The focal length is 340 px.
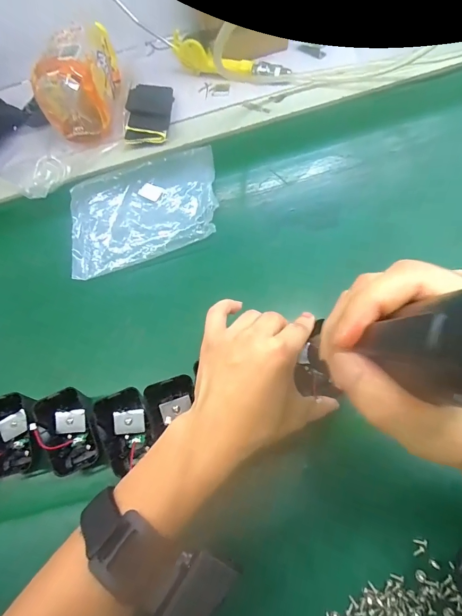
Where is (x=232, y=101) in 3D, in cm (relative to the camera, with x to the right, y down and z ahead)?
(0.2, -30.1, 49.7)

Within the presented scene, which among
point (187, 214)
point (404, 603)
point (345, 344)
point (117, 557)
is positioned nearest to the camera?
point (345, 344)

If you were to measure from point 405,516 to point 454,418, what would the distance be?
0.566ft

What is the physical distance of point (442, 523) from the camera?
248 mm

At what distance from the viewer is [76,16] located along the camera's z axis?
0.693m

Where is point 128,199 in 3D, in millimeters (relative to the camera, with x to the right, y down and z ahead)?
(-132, -140, 437)

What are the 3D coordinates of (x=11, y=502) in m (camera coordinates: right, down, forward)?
(-0.214, 0.190, 0.332)

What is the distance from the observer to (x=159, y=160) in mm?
458

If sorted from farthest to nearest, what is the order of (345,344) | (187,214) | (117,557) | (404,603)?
(187,214) > (404,603) > (117,557) > (345,344)

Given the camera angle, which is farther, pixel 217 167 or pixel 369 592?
pixel 217 167

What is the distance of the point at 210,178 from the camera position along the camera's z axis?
43.0cm

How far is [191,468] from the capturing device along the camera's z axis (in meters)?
0.217

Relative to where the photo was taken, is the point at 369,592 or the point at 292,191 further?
the point at 292,191

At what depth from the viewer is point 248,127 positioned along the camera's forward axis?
18.29 inches

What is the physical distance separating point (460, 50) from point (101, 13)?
70.6cm

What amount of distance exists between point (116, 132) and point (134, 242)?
0.728ft

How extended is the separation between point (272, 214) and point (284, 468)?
275 mm

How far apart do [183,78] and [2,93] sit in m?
0.342

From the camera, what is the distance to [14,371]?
2.388 feet

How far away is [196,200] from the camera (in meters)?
0.412

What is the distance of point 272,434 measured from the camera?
0.239 metres

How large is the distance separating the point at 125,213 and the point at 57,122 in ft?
0.609

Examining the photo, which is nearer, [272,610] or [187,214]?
[272,610]
